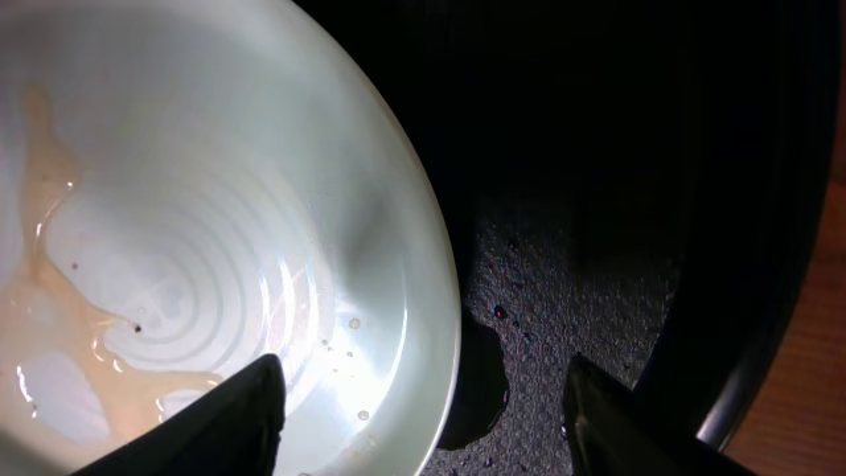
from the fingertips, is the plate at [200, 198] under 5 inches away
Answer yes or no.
yes

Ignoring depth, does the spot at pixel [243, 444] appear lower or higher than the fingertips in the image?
lower

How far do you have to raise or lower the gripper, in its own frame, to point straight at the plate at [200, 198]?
up 1.3 inches

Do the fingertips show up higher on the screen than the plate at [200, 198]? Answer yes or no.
no

